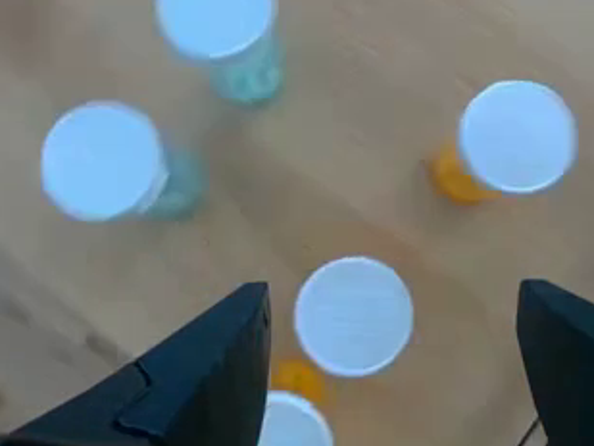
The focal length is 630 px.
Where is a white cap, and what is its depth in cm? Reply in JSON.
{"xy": [352, 306], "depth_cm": 14.0}
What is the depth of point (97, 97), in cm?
20.2
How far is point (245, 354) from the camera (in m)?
0.084
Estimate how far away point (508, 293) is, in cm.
20.2
